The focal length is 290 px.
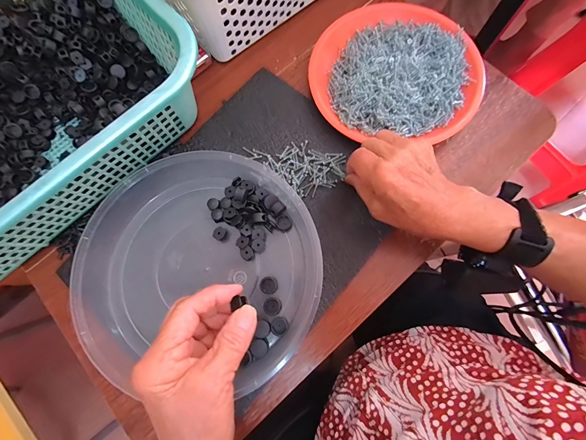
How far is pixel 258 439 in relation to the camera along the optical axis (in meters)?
0.404

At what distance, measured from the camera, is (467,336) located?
1.115ft

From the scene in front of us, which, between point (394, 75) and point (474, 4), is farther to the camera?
point (474, 4)

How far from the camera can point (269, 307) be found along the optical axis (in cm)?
29.1

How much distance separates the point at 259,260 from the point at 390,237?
14.1 cm

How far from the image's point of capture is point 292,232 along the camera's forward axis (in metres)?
0.316

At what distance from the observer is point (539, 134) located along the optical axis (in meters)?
0.343

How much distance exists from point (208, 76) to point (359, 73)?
0.192 meters

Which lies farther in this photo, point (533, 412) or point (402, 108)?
point (402, 108)

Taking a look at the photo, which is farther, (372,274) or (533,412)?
(372,274)

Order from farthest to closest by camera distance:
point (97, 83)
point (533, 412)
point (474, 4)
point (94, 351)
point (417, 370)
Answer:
point (474, 4)
point (97, 83)
point (417, 370)
point (94, 351)
point (533, 412)

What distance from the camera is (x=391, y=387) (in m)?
0.302

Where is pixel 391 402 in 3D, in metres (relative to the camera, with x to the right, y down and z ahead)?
(0.099, 0.182, 0.294)

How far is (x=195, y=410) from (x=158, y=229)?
204mm

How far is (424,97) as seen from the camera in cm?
32.8

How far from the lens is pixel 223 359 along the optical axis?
19.4 cm

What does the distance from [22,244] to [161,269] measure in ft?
0.464

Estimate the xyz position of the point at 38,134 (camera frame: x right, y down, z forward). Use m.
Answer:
(-0.309, -0.103, 0.353)

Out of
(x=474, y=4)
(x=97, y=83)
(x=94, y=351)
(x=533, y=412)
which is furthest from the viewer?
(x=474, y=4)

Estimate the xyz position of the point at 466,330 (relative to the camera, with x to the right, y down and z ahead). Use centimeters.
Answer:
(20.6, 13.2, 34.9)

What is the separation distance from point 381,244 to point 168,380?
228 millimetres

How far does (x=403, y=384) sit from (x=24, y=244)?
1.360 ft

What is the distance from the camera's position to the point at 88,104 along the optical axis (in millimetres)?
350
